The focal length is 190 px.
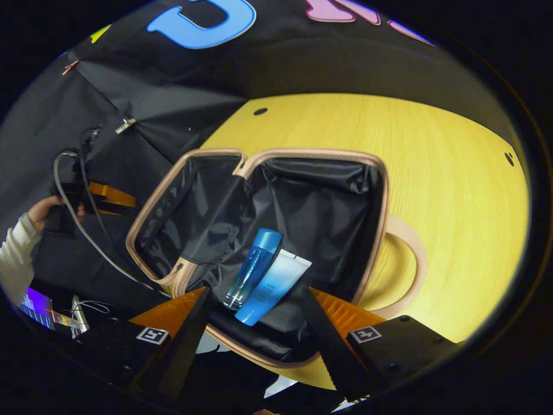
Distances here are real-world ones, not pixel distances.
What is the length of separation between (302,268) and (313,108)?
1.569 ft

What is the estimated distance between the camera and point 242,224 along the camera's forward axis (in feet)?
1.003

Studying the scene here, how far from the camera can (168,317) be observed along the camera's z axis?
0.261 feet

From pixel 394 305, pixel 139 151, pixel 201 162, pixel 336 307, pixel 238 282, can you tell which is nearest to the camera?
pixel 336 307

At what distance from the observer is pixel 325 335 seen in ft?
0.257

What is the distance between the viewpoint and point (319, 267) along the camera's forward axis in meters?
0.240

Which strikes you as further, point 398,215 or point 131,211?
point 131,211

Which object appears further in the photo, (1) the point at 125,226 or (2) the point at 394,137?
(1) the point at 125,226

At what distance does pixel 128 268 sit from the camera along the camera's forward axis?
0.734 m

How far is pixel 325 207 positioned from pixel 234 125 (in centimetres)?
53.6

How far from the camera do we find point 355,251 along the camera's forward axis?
209mm

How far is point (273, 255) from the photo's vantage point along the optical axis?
26.9 cm

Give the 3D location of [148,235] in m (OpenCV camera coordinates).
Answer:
(-0.279, 0.069, 0.331)

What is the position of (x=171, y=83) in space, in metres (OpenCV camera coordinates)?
(-0.407, -0.595, 0.504)

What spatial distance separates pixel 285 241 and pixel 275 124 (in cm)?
40.4

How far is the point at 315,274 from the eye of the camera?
0.772ft

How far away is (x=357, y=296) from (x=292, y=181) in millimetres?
261

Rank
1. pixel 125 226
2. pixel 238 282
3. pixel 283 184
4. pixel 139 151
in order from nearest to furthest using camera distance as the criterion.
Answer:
pixel 238 282 < pixel 283 184 < pixel 139 151 < pixel 125 226

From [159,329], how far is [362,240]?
0.734 feet

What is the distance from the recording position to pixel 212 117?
69.3 cm

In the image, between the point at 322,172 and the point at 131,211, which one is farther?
the point at 131,211

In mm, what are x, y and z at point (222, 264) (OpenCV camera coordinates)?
(-84, 102, 271)

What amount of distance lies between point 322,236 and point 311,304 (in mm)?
154
